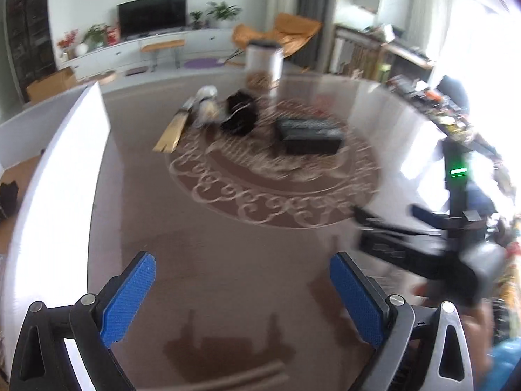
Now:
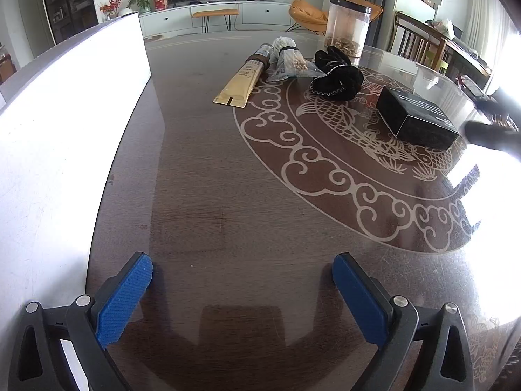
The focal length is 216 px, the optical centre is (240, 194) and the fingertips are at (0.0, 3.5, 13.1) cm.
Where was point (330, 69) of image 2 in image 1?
[233, 113]
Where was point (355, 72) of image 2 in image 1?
[253, 110]
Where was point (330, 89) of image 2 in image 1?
[234, 128]
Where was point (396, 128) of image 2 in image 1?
[284, 147]
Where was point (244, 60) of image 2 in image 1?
[174, 113]
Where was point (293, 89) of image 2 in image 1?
[210, 131]
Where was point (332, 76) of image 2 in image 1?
[235, 117]
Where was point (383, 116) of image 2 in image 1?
[277, 139]
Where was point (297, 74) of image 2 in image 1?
[208, 121]
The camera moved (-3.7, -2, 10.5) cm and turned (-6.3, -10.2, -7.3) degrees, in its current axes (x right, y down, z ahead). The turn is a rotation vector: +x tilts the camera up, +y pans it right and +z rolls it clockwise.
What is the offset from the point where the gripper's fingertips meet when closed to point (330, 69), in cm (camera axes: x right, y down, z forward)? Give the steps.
Same point in image 1: (233, 113)
Lens distortion: too large to triangulate
Estimated depth ≈ 19.2 cm
Right of the camera ≈ 9.7 cm
Down from the camera ≈ -13.6 cm
Offset = (right, down, depth) − fingertips = (9.7, -13.6, 19.2) − (0.0, 3.5, 13.1) = (9.7, -17.1, 6.1) cm
If I closed now, would that point be between the fingertips? no
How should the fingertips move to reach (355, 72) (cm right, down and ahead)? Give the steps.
Same point in image 1: (253, 110)
Lens distortion: too large to triangulate
Estimated depth ≈ 18.3 cm
Right of the camera ≈ 12.5 cm
Down from the camera ≈ -13.3 cm
Offset = (right, down, depth) − fingertips = (12.5, -13.3, 18.3) − (0.0, 3.5, 13.1) = (12.5, -16.8, 5.2) cm
If I closed now, would that point be between the fingertips? no
